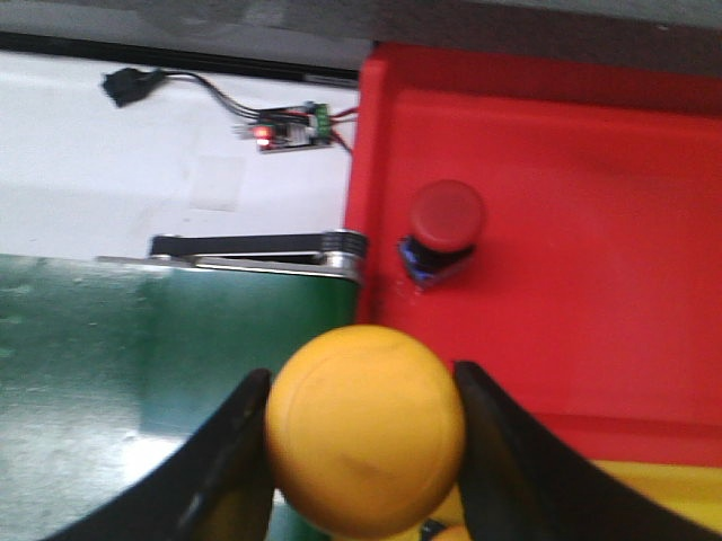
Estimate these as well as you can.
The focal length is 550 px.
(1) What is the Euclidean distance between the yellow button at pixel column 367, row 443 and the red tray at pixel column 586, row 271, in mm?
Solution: about 281 mm
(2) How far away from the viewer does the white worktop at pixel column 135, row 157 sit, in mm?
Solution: about 372 mm
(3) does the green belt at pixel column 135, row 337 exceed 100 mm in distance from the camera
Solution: yes
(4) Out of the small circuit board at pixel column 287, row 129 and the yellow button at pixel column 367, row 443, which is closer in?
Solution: the yellow button
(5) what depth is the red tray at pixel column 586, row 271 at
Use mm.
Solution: about 342 mm
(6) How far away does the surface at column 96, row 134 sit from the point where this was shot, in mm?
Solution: about 377 mm
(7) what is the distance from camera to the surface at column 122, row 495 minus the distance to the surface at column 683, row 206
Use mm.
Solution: about -290 mm
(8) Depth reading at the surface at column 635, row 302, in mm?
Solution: about 334 mm
